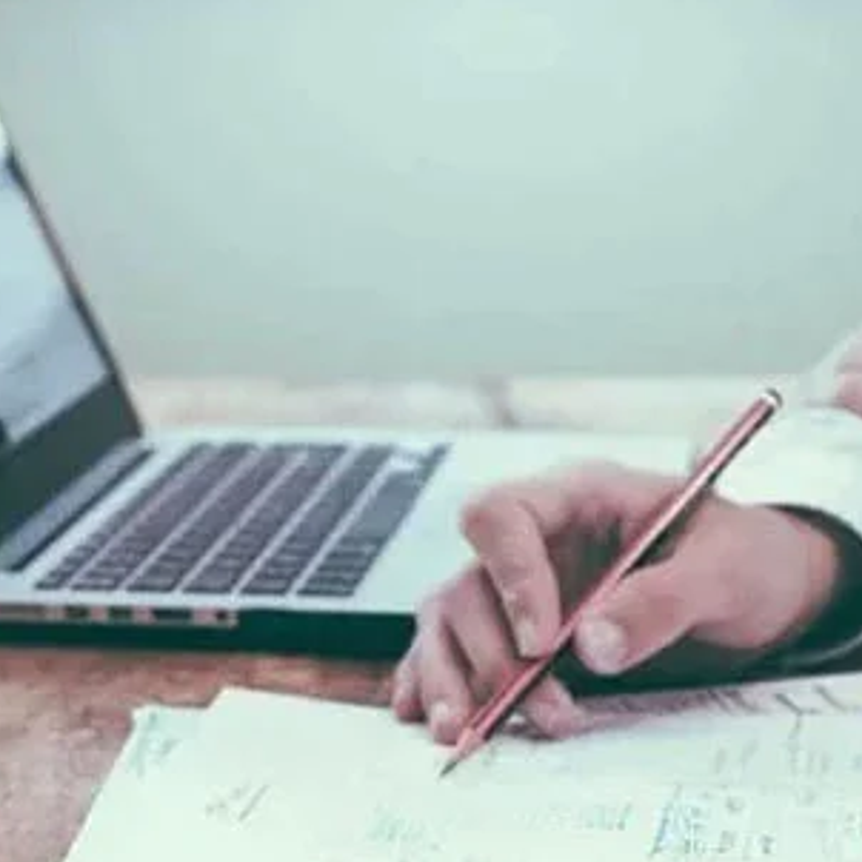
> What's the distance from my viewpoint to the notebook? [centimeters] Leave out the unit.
85.2
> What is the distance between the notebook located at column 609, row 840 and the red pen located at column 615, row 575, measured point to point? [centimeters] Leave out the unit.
12.0
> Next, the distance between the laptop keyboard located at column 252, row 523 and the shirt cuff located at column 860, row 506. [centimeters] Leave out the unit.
20.0
